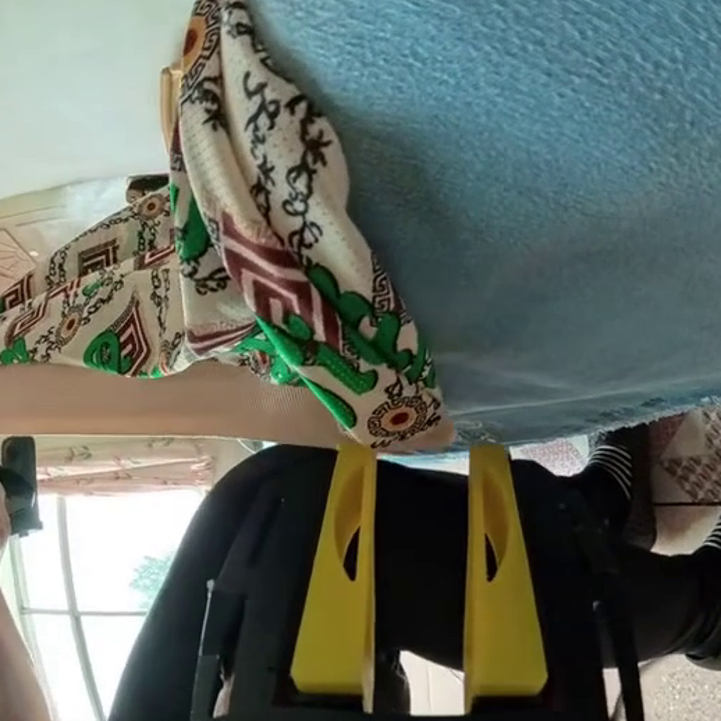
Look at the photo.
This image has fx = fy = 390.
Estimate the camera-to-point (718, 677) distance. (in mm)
240 mm.
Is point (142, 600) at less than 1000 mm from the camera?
No.
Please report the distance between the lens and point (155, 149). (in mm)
1138 mm.
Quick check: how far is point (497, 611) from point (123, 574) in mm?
3710 mm.
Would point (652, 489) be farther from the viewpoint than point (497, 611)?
Yes.
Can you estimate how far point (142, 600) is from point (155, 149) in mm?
3226 mm.
